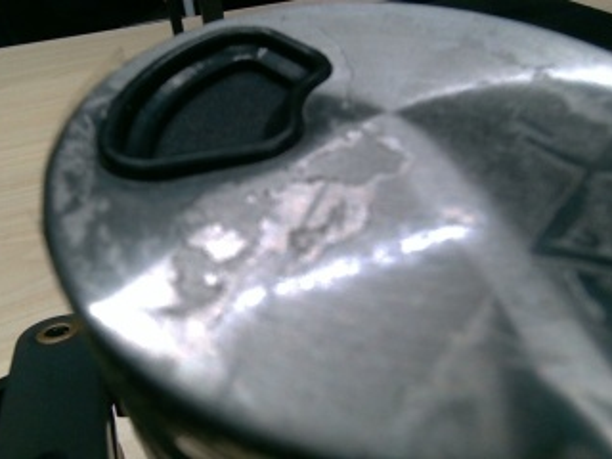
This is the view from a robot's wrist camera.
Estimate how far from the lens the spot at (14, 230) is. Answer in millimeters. 223 millimeters.
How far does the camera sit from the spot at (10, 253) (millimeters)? 211 millimeters.
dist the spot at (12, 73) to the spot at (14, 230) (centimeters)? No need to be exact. 25 centimeters.
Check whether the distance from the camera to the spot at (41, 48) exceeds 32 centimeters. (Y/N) Y.
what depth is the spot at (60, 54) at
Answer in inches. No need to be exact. 16 inches.
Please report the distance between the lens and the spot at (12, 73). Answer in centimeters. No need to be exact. 38 centimeters.
